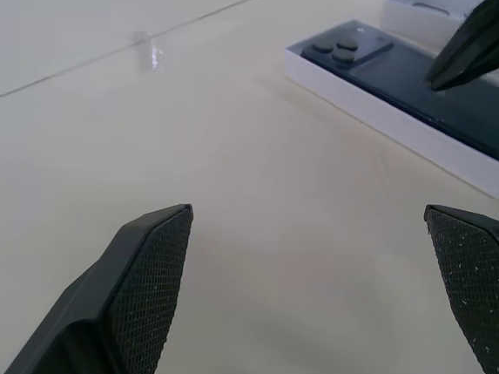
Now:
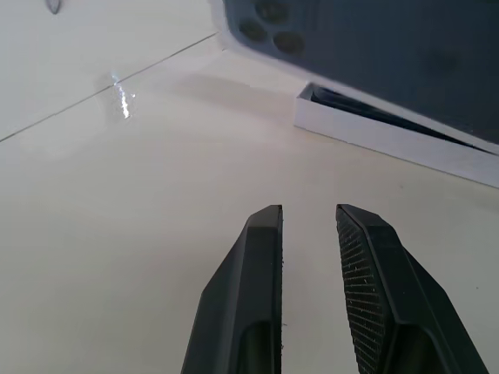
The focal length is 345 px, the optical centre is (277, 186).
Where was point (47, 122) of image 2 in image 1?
[86, 66]
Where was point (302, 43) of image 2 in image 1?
moved
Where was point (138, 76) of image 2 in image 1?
[170, 33]
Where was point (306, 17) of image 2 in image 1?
moved
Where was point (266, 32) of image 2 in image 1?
moved
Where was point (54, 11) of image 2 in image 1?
out of view
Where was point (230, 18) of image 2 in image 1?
moved
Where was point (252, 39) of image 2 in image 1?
moved
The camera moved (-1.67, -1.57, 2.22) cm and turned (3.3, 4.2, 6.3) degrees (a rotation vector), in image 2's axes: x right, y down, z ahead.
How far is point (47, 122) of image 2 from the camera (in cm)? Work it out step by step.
In image 1: (86, 66)
Lens distortion: small
Corrected for the turn = (86, 66) rotated by (-3.3, -4.2, -6.3) degrees = (44, 106)
Shift in y = 106 − 122 = -16 px
Pixels from centre = 106 − 186 = -80 px
Depth = (focal length × move down − pixels from centre × move ahead) / shift = (345 × (-1.57) − (-80) × 2.22) / (-16) = (-541.65 − (-177.6)) / (-16) = -364.05 / (-16) = 22.8 cm
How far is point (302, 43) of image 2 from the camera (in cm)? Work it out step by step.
In image 1: it moved, so can't triangulate
Depth by eye ≈ 15.5 cm
